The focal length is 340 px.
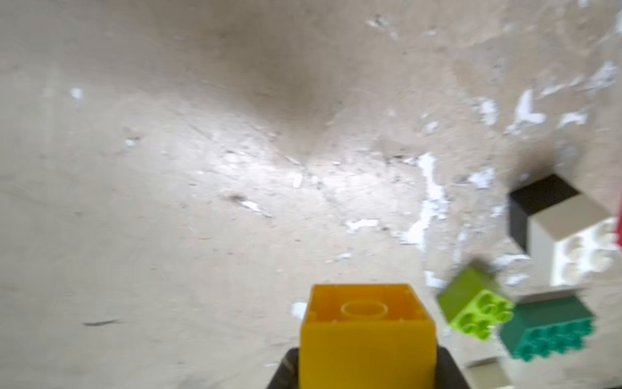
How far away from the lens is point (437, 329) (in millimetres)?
228

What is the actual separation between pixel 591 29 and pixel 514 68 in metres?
0.040

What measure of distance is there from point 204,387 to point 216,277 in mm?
80

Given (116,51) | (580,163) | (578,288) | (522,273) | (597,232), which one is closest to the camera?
(116,51)

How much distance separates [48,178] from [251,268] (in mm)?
83

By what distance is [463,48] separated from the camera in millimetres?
130

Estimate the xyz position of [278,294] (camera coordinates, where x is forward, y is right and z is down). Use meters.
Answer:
(0.187, -0.015, 0.048)

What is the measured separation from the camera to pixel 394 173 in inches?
6.20

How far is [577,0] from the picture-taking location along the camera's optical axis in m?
0.124

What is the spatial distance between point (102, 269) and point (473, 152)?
0.563ft

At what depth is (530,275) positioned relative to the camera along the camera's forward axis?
0.711 feet

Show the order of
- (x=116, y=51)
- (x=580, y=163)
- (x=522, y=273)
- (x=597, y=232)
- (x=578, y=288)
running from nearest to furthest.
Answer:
(x=116, y=51) < (x=597, y=232) < (x=580, y=163) < (x=522, y=273) < (x=578, y=288)

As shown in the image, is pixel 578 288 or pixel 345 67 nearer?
pixel 345 67

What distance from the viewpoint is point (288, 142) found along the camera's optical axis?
0.468ft

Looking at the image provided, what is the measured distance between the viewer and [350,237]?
174 millimetres

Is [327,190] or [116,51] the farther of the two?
[327,190]

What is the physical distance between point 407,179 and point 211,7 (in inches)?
4.05

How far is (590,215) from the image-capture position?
145 mm

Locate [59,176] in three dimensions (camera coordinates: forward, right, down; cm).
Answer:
(13.9, -8.7, -0.7)

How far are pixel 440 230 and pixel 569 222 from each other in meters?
0.063

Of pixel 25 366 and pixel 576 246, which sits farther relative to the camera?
pixel 25 366

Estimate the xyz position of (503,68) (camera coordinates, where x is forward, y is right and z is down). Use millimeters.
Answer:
(137, 85, -52)

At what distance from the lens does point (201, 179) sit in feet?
0.482
